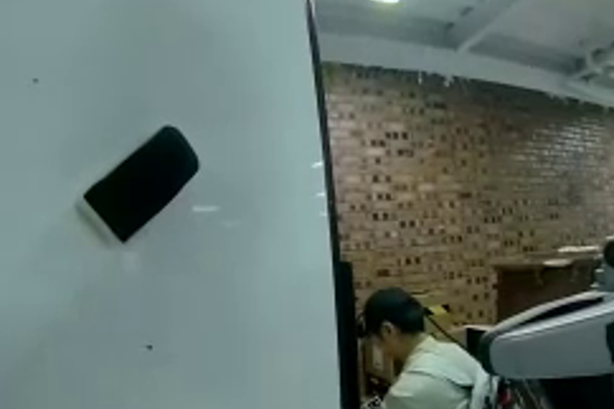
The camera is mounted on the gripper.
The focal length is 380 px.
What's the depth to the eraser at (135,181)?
I'd say 32.8 cm.

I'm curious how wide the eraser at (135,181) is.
Best guess: 5.5 cm.

